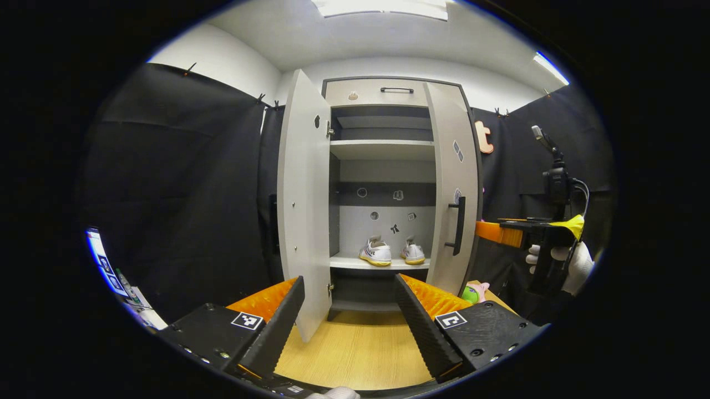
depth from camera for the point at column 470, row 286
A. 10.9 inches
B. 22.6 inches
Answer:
B
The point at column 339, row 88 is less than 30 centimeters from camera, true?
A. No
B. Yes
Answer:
A
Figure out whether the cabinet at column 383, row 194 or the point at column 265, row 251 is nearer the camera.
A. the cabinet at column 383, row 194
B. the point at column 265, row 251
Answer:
A
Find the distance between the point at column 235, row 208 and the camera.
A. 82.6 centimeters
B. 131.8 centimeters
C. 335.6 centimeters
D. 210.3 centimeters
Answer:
A
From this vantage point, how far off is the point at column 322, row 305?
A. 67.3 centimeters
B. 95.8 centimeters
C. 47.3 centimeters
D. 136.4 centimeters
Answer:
C
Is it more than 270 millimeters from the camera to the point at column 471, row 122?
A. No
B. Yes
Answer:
B
